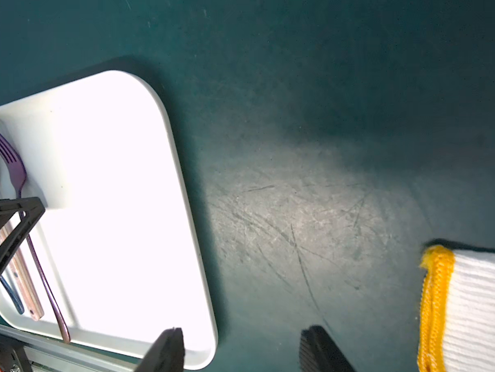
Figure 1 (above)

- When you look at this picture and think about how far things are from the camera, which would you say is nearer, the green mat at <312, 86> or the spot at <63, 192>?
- The green mat at <312, 86>
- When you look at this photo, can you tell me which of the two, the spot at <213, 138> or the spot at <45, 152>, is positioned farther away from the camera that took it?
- The spot at <45, 152>
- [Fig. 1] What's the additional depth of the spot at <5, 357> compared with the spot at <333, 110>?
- About 19.6 cm
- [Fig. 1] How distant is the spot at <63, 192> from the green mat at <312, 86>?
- About 21.9 cm
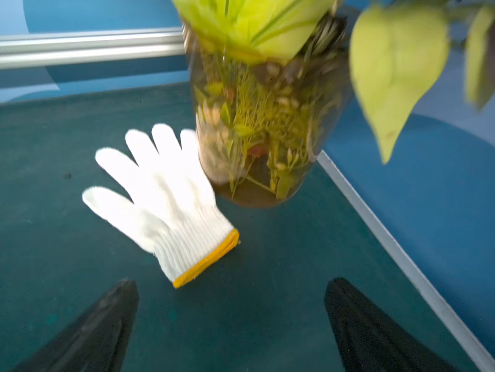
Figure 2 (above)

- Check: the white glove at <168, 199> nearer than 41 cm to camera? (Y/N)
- Y
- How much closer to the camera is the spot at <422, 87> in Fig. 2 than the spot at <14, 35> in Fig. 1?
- 10.5 cm
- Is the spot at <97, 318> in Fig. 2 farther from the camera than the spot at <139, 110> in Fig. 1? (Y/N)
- N
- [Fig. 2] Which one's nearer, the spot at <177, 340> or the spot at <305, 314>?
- The spot at <177, 340>
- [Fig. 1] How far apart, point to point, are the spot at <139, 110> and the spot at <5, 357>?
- About 39.8 cm
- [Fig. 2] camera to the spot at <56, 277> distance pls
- About 17.7 cm
